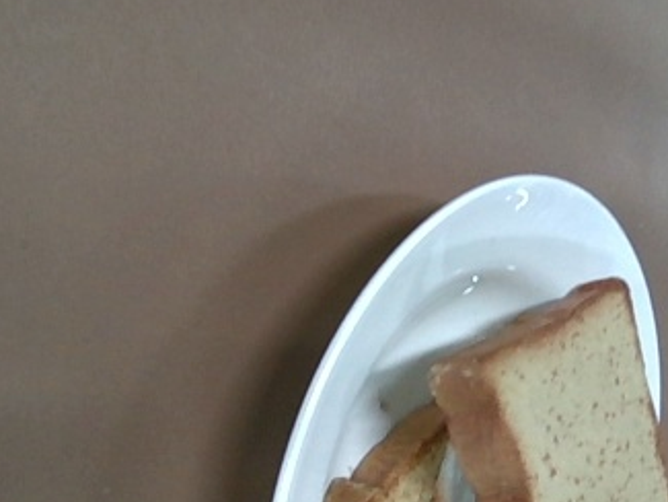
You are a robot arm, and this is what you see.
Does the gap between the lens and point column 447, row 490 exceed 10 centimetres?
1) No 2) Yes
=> 2
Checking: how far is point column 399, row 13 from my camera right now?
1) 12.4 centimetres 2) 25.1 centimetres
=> 2
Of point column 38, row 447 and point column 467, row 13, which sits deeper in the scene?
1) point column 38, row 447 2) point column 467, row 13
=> 2
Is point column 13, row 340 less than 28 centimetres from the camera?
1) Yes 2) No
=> 1
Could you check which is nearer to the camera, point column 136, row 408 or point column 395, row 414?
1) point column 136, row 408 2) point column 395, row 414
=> 1
